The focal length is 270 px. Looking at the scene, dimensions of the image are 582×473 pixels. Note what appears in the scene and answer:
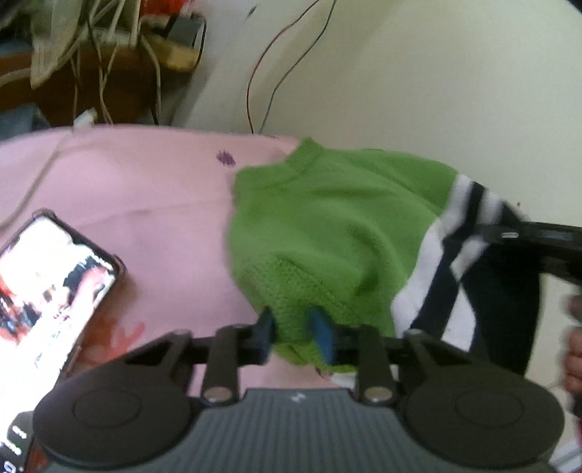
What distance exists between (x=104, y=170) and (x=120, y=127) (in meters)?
0.08

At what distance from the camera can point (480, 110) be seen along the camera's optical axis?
33.9 centimetres

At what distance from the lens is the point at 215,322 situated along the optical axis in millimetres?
159

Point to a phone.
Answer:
(47, 284)

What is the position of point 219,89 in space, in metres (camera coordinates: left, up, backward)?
(0.151, 0.313, -0.444)

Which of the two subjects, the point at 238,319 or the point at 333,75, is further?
the point at 333,75

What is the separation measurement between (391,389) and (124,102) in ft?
1.73

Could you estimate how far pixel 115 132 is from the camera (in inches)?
8.23

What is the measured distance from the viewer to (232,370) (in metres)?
0.07

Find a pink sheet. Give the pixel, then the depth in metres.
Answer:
[127, 189], 0.179 metres

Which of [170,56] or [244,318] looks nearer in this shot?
[244,318]

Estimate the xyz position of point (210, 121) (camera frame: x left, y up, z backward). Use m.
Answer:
(0.178, 0.265, -0.491)

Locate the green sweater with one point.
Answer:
[327, 237]

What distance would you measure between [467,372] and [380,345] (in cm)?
3.3

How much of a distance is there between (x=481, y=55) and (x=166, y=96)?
0.59m

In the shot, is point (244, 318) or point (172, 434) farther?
point (244, 318)

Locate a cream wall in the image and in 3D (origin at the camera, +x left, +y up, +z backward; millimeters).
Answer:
[436,73], at (-247, 313, -355)

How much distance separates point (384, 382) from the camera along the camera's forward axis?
2.52 inches

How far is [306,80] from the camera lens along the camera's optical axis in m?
0.47

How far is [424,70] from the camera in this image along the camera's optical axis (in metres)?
0.36

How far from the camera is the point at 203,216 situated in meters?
0.21
